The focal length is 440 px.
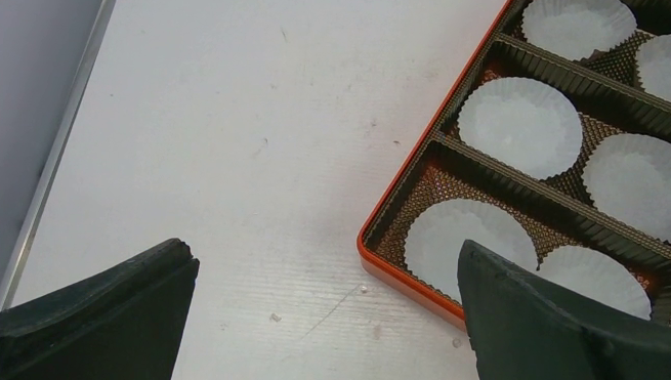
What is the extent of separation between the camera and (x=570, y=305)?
0.09m

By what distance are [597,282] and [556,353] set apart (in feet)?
0.94

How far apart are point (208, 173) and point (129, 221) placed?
0.08 m

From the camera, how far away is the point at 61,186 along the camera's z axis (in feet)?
1.32

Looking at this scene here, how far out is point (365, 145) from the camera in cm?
38.5

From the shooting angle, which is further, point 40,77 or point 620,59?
point 40,77

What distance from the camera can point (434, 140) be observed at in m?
0.33

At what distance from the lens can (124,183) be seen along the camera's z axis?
1.302 ft

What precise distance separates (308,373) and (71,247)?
0.762ft

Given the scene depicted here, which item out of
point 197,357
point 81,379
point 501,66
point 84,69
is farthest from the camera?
point 84,69

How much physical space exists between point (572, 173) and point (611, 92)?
0.218 ft

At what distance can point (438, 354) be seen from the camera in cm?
31.9

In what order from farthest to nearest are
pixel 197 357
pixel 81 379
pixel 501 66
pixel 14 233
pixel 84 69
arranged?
pixel 84 69 > pixel 14 233 > pixel 501 66 > pixel 197 357 > pixel 81 379

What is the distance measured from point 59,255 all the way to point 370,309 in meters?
0.27

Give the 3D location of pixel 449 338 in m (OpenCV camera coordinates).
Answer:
(0.083, 0.109, 0.323)

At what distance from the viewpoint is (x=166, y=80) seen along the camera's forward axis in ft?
1.42

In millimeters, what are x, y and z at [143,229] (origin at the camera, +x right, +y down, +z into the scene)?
(-164, 34, 379)

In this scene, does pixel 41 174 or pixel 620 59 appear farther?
pixel 41 174

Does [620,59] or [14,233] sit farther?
[14,233]

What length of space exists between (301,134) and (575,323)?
334 millimetres

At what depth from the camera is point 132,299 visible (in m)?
0.10

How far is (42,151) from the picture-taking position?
450mm

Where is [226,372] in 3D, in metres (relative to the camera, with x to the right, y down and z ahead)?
(-0.082, 0.137, 0.330)
